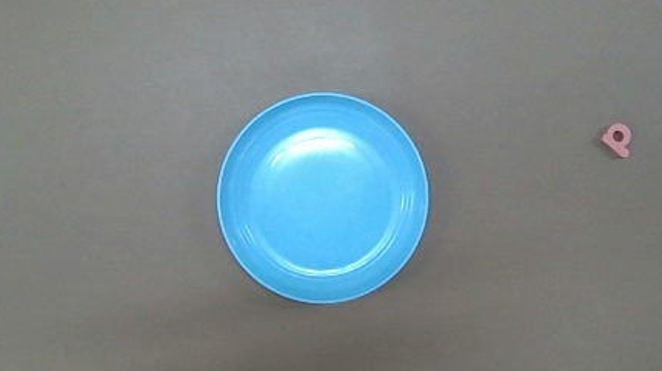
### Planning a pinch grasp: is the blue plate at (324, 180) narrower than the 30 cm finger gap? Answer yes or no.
Yes

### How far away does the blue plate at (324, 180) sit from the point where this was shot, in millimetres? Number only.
573

